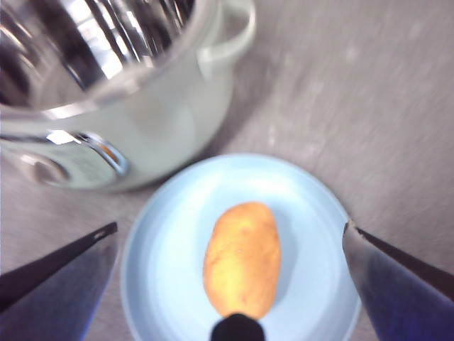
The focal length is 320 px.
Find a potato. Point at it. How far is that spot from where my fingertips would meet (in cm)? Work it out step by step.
Where the fingertips would meet: pixel (232, 231), depth ≈ 13.4 cm
Potato: pixel (242, 266), depth ≈ 23.1 cm
Ahead = object depth − fingertip depth = 23.1 − 13.4 = 9.7 cm
Right of the fingertips ≈ 0.7 cm
Down from the fingertips ≈ 4.4 cm
Total distance = √(ahead² + right² + down²) = √(9.7² + 0.7² + 4.4²) = 10.7 cm
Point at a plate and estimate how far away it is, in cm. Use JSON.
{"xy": [166, 303], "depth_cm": 27.7}
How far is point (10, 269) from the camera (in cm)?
31.1
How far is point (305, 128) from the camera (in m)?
0.351
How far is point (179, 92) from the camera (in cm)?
25.4
